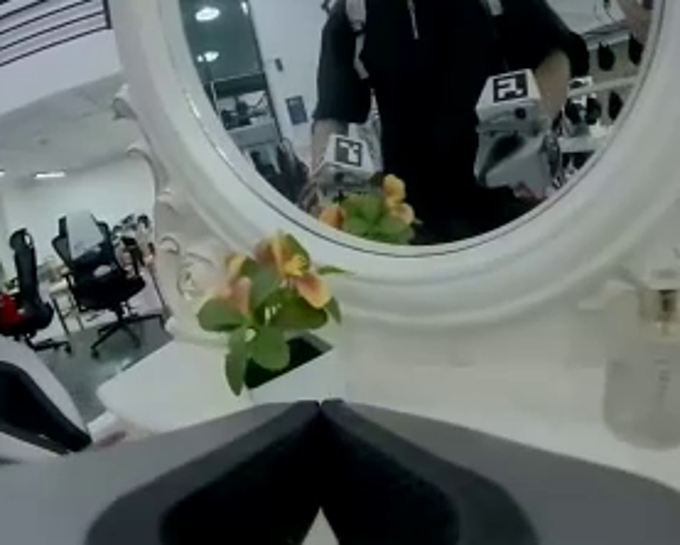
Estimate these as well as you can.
Find the depth of point <551, 389>. Round it. Tell me briefly. Answer: I'd estimate 0.25 m.
Checking: how far is point <148, 6> from my camera right now? Round it. Tell me briefly. Answer: It's about 0.32 m away.
Using depth, how far is point <249, 185> from point <489, 298>? Round it. Tell me briefly. Answer: 0.25 m or so.
Is point <249, 185> located more distant from the camera compared to point <138, 288>? Reply YES or NO. Answer: NO
What distance is point <163, 244> from the camera at? Round it. Tell me briefly. Answer: Roughly 0.42 m from the viewpoint.
Give me the range from the camera to point <580, 293>. Round it. Tell me briefly. Answer: Point <580, 293> sits about 0.23 m away.
